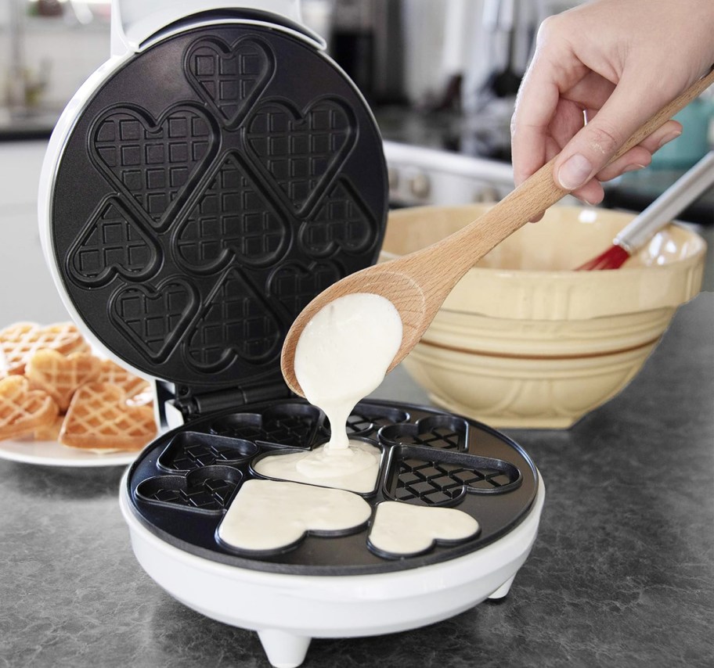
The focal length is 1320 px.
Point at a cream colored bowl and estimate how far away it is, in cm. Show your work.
Position in the image: (546, 315)
Opposite edges: (405, 360), (701, 278)
Size in the image = sqrt((701 - 405)^2 + (360 - 278)^2) = 307 px
Real size: about 20.1 cm
Depth = focal length * real size / size in the image = 1320 * 20.1 / 307 = 86.4 cm
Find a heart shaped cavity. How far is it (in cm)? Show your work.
Position in the image: (288, 515)
Opposite edges: (219, 525), (369, 506)
Size in the image = sqrt((369 - 219)^2 + (525 - 506)^2) = 151 px
Real size: about 7.6 cm
Depth = focal length * real size / size in the image = 1320 * 7.6 / 151 = 66.4 cm
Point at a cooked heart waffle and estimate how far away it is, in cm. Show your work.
Position in the image: (106, 420)
Opposite edges: (66, 414), (155, 426)
Size in the image = sqrt((155 - 66)^2 + (426 - 414)^2) = 90 px
Real size: about 5.6 cm
Depth = focal length * real size / size in the image = 1320 * 5.6 / 90 = 82.1 cm
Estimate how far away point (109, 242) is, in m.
0.759
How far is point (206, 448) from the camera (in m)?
0.753
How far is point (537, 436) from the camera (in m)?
0.899
